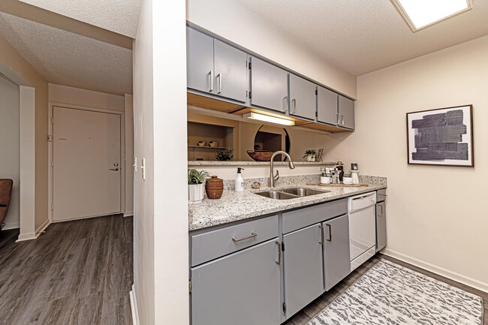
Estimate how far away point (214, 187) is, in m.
1.419
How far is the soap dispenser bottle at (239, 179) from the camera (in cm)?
171.5
